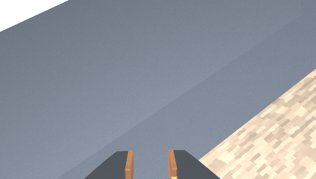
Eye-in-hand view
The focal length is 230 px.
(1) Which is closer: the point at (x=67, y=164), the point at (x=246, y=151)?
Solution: the point at (x=246, y=151)
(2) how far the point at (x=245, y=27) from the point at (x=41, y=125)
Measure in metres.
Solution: around 1.91 m
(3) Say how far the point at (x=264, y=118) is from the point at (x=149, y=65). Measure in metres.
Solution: around 1.48 m
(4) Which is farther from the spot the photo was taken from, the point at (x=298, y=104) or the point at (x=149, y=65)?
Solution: the point at (x=149, y=65)
